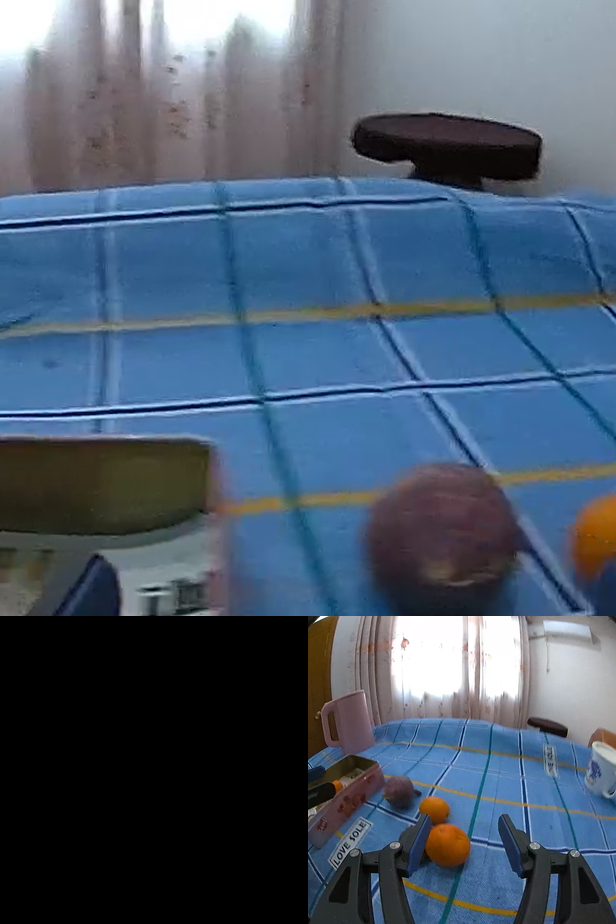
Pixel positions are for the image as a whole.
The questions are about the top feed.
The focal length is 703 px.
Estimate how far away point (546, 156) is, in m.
2.431
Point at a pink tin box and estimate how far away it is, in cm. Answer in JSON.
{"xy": [192, 508], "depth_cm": 23.4}
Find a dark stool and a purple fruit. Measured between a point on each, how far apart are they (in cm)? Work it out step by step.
Dark stool: at (450, 147), depth ≈ 198.9 cm
Purple fruit: at (444, 554), depth ≈ 19.6 cm
Gap across the image ≈ 76.8 cm
Depth gap = 198.9 - 19.6 = 179.3 cm
Distance = √(gap across the image² + depth gap²) = √(76.8² + 179.3²) = 195.1 cm
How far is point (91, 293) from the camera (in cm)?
38.7
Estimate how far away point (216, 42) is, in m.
1.719
